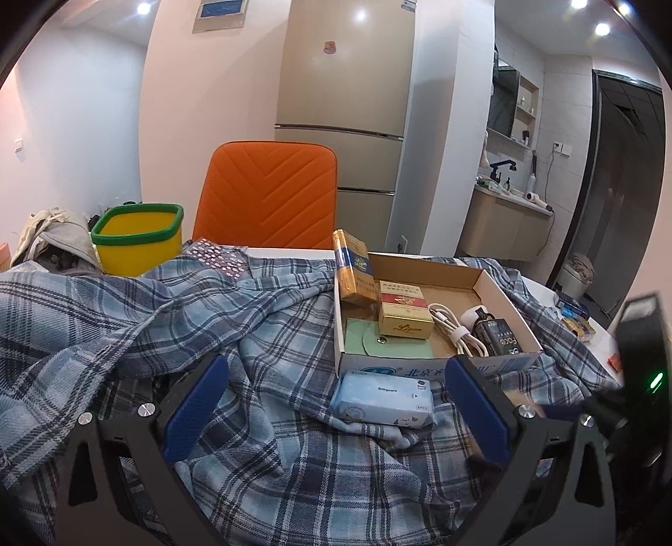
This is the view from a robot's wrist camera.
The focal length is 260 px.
[request] So which is further, the tissue pack at x=383, y=398 or the orange chair at x=268, y=198?
[reply] The orange chair is the more distant one.
[request] The spot at x=313, y=497 is how far from the camera?
[reply] Roughly 0.129 m from the viewpoint.
[request] Compute the depth of the spot at x=463, y=150 in camera coordinates.
[reply] I'd say 1.035 m.
[request] For the spot at x=208, y=99 and the spot at x=344, y=331, which is farther from the camera?
[reply] The spot at x=208, y=99 is further.
[request] depth check: the spot at x=343, y=95 vs the spot at x=384, y=240, which is farther
[reply] That's the spot at x=384, y=240.
